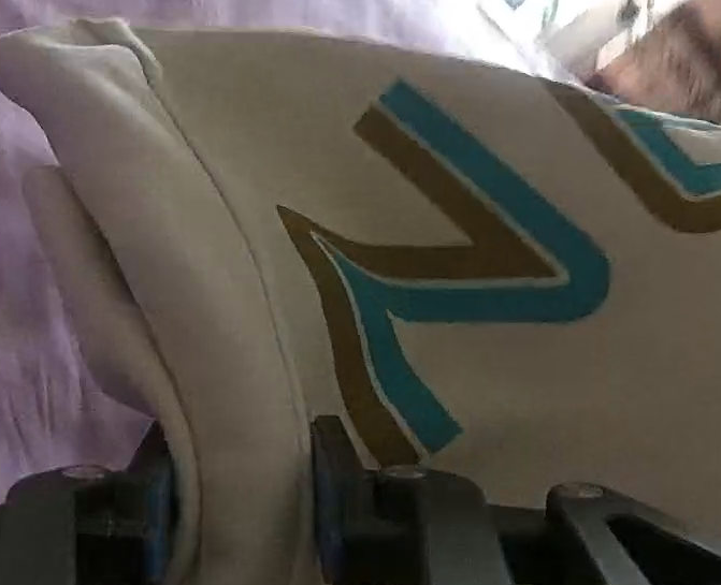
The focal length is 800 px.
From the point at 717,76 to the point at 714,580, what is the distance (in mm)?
2203

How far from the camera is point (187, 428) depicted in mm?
125

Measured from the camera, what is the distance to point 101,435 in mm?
212

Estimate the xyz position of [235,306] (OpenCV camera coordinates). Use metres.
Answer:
(-0.021, 0.002, 0.135)

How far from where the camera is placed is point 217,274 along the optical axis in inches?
5.33

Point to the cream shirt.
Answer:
[458, 233]

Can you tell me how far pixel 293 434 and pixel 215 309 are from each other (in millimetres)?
24

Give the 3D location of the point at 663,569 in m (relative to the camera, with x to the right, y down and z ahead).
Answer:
(0.037, 0.033, 0.088)

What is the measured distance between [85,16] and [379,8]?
0.348m

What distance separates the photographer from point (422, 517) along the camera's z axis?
0.095m

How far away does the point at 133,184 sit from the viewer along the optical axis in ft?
0.443

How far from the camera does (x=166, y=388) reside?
0.128 metres

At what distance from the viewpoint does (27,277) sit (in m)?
0.219

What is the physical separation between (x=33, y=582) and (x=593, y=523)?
2.47 inches

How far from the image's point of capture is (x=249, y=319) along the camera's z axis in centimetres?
13.6
